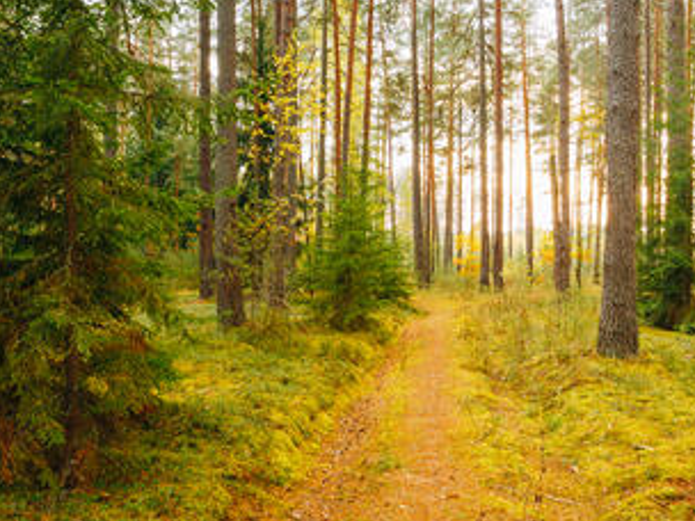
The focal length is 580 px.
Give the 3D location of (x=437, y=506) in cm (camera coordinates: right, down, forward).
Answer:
(82, 219, 504)

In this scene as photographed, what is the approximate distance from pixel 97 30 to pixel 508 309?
12.9 metres

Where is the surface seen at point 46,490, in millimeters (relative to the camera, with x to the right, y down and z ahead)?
(-2271, 1769, 4548)

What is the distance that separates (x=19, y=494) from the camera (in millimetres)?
4453

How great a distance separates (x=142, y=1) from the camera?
5.22 metres

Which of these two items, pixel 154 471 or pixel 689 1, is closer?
pixel 154 471

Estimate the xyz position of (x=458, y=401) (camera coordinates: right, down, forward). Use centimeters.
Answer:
(161, 201, 810)

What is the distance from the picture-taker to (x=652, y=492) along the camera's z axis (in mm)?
4582

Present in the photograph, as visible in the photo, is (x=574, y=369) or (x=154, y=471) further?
(x=574, y=369)

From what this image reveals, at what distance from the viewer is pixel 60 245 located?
15.1ft

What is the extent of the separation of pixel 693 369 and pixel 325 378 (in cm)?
556

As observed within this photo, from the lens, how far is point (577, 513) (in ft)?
15.5

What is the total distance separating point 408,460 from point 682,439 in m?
2.80

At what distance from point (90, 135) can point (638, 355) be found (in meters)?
8.24

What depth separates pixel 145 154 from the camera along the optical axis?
5069 mm

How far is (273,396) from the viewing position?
752 cm

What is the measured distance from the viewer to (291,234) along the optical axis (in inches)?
479

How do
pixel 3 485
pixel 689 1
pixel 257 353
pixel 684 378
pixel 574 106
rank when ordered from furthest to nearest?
pixel 574 106 > pixel 689 1 > pixel 257 353 > pixel 684 378 > pixel 3 485

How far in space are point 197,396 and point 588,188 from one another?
119 ft

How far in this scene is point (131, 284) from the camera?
4.65 meters

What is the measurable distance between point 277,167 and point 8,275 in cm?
902

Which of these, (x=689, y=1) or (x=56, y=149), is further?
(x=689, y=1)

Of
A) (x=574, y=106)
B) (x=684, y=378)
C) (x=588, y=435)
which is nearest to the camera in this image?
(x=588, y=435)
